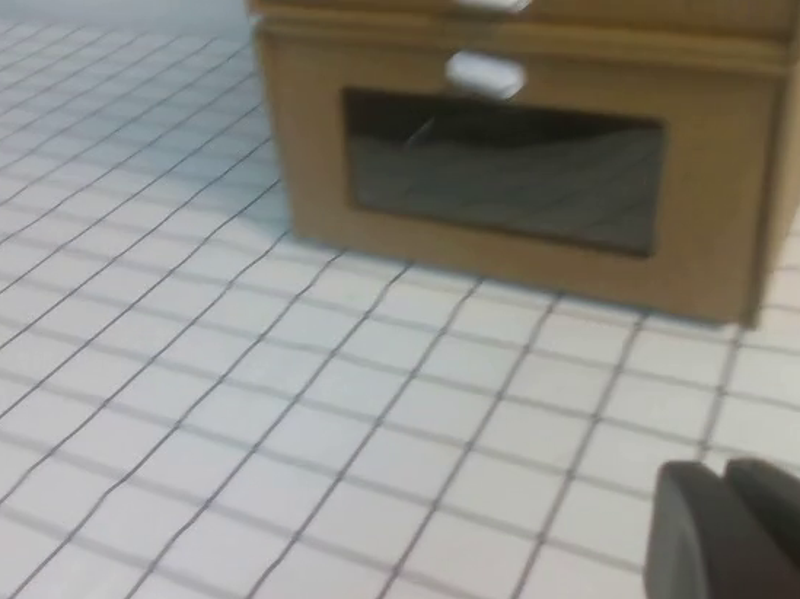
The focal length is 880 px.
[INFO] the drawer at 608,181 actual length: 278 mm
